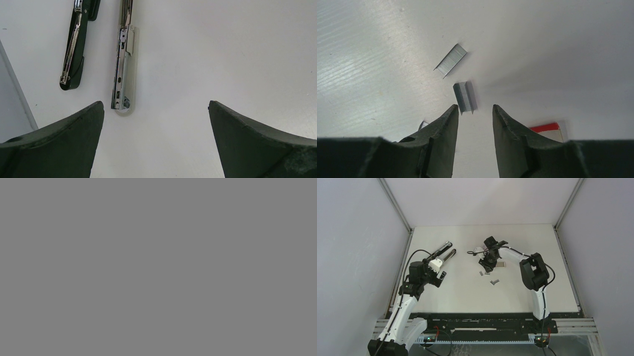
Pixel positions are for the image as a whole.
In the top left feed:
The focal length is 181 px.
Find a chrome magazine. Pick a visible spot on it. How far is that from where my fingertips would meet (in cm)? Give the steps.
Where the fingertips would meet: pixel (156, 105), depth: about 14.9 cm
Chrome magazine: pixel (122, 62), depth: about 28.7 cm
Ahead = object depth - fingertip depth = 28.7 - 14.9 = 13.8 cm
Right of the fingertips: about -5.5 cm
Down from the fingertips: about -5.3 cm
Distance = sqrt(ahead^2 + right^2 + down^2) = sqrt(13.8^2 + (-5.5)^2 + (-5.3)^2) = 15.8 cm
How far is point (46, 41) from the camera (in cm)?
36.5
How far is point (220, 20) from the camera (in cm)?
27.5
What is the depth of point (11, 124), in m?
0.381
